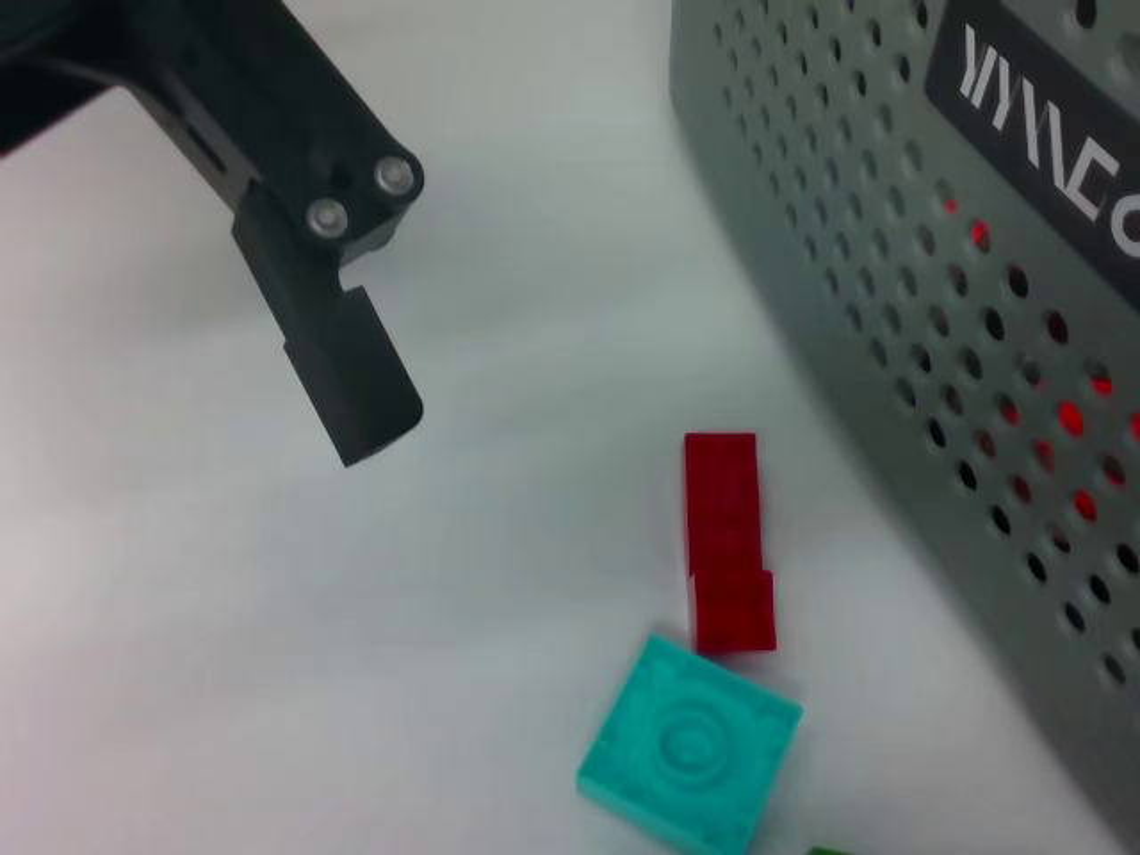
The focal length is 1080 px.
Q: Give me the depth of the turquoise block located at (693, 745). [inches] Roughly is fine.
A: about 8 inches
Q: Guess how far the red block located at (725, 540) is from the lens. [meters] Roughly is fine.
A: about 0.22 meters
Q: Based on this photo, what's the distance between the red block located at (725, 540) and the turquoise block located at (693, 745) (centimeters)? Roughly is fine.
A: about 4 centimeters
